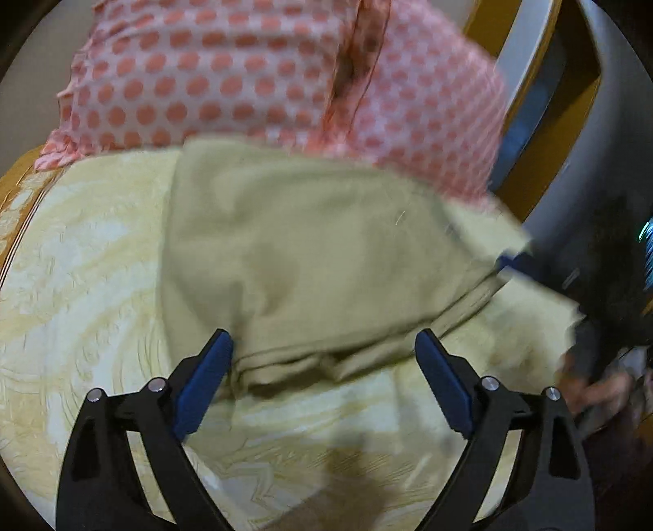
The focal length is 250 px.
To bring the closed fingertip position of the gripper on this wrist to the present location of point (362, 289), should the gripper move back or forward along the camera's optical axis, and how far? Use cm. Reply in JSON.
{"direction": "forward", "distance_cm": 2.8}

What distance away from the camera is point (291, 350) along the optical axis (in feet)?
0.368

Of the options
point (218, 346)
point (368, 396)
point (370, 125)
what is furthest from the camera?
point (370, 125)

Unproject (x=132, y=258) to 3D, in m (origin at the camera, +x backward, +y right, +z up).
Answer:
(-0.139, -0.137, 0.007)

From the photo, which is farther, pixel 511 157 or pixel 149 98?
pixel 511 157

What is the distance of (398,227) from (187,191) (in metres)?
0.196

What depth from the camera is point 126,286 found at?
0.124m

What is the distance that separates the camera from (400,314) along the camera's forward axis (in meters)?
0.155

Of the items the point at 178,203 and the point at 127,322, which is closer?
the point at 127,322

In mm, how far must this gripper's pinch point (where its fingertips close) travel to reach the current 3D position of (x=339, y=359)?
17

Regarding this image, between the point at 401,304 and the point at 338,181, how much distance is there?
15.0 centimetres

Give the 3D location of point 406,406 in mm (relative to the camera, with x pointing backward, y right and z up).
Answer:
(-140, 52, -90)

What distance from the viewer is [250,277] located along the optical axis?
0.440 ft

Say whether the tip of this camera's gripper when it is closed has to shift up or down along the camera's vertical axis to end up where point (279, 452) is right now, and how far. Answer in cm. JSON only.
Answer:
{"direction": "down", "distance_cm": 5.6}

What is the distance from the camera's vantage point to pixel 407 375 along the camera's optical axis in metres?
0.155

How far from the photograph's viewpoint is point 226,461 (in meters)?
0.085

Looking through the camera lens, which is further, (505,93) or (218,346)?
(505,93)

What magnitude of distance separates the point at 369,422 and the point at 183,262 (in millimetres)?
144

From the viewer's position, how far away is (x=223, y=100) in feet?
0.813

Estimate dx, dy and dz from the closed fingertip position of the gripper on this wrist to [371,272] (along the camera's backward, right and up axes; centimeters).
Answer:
(-4.6, 3.3, 3.2)

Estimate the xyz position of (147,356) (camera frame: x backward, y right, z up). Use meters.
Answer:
(-0.106, -0.098, -0.049)

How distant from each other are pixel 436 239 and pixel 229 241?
8.33 inches

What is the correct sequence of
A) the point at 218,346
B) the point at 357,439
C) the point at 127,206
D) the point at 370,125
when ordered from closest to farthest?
the point at 218,346 → the point at 357,439 → the point at 127,206 → the point at 370,125

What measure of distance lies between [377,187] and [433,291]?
0.146m

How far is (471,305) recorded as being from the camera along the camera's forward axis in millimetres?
203

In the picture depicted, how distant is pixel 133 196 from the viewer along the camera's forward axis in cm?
18.2

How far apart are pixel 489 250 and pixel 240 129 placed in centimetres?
42.9
